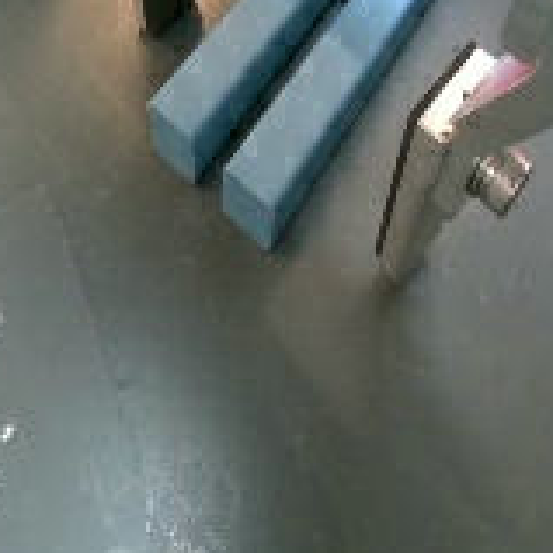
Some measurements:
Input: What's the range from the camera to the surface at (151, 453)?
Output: 11.9 cm
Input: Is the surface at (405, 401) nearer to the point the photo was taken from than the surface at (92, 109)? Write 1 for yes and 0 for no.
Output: 1
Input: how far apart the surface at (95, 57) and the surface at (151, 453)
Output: 9.1 cm
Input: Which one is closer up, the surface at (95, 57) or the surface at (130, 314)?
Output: The surface at (130, 314)
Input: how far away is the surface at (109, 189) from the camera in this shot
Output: 14.1 cm
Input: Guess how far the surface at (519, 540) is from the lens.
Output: 11.9 cm
